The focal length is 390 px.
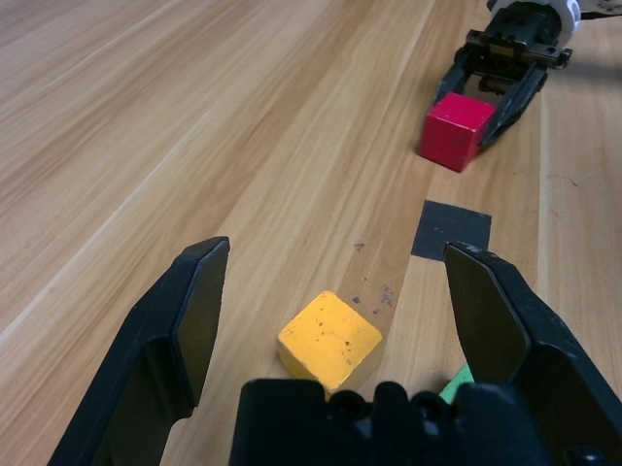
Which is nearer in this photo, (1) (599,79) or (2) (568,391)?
(2) (568,391)

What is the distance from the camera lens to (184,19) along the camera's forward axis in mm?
556

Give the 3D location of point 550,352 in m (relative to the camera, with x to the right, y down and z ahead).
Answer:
(0.047, 0.023, 0.075)

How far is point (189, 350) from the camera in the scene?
8.4 centimetres

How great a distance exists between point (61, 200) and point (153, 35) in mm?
324

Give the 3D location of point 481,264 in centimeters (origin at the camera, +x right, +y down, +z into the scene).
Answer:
(4.4, 0.8, 10.0)

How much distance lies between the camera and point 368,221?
28.5 cm

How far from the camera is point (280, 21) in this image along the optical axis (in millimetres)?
531

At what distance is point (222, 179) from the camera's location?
1.066 ft

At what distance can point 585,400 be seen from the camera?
6.8 centimetres

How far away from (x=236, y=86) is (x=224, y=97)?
0.94 inches

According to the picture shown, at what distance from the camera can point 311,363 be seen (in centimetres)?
17.8

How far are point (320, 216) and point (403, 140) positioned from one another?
11.7cm

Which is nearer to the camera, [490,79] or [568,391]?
[568,391]

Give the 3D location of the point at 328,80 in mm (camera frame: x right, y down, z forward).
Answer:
(19, -171, 420)

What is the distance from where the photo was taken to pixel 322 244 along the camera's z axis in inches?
10.77

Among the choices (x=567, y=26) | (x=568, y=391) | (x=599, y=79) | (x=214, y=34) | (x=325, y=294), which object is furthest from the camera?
(x=214, y=34)

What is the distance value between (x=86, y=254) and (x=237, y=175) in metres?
0.13

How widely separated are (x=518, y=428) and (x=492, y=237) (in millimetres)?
233

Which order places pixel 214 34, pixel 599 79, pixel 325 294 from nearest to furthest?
1. pixel 325 294
2. pixel 599 79
3. pixel 214 34

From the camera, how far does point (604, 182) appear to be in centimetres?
29.5

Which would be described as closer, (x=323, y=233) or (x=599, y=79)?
(x=323, y=233)

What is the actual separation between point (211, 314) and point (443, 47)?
1.528 feet
